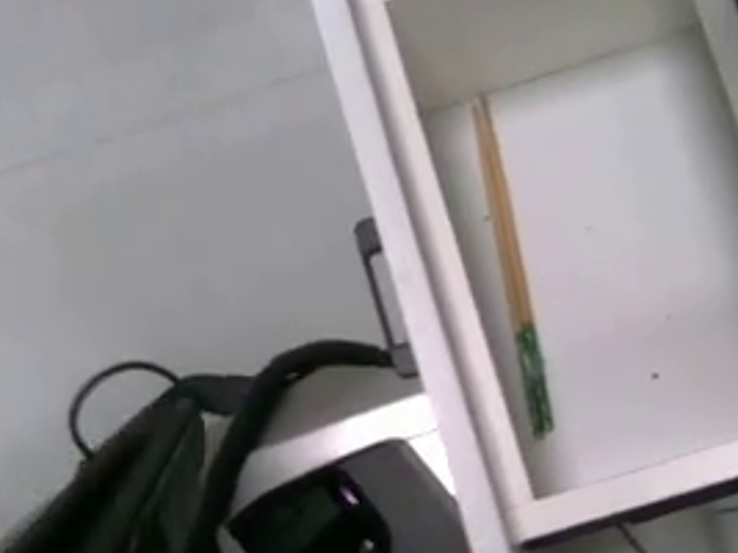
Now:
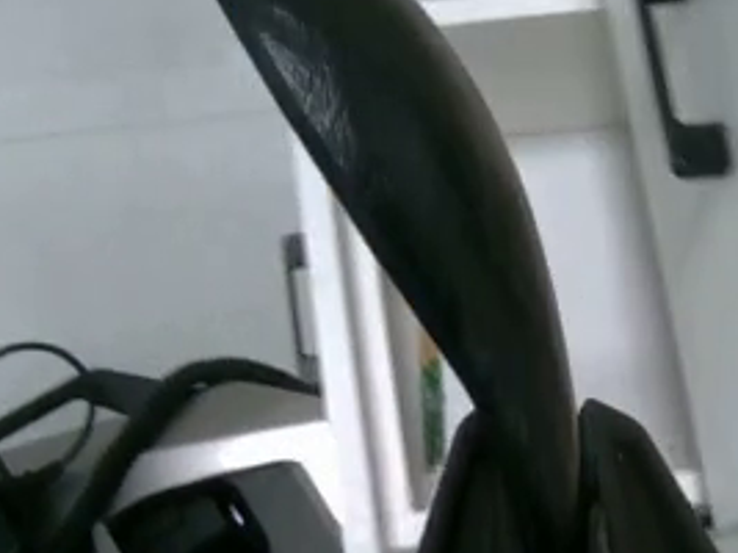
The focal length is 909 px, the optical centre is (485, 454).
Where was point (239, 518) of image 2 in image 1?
[352, 499]
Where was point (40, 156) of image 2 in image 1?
[95, 163]
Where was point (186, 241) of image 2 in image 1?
[251, 224]
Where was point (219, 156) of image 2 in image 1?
[268, 130]
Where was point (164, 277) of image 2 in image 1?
[236, 265]
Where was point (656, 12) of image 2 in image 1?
out of view
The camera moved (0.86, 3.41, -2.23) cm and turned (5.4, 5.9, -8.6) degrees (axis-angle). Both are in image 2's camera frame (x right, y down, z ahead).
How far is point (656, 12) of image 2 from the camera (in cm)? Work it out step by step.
In image 1: out of view, so can't triangulate
Estimated depth ~ 39.6 cm
